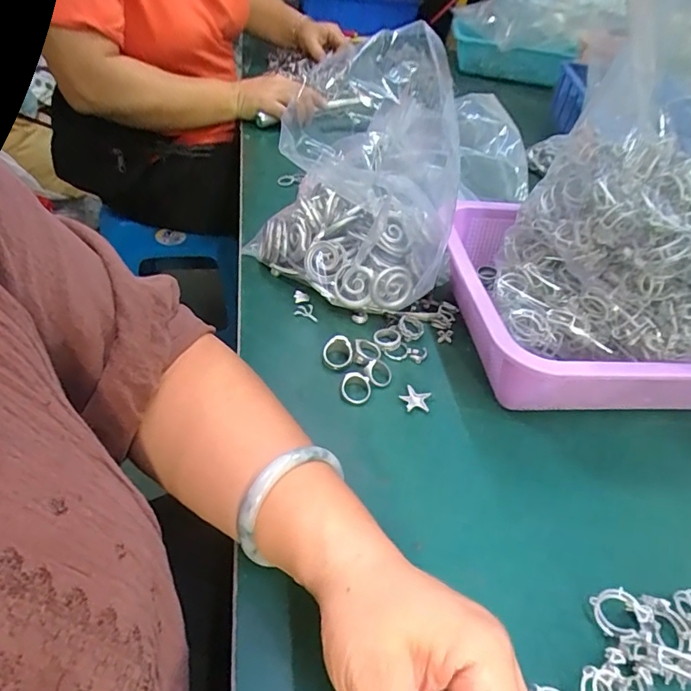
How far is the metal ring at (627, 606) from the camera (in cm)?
27.3
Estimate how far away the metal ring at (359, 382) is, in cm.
38.0
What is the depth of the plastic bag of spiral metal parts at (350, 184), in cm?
41.1
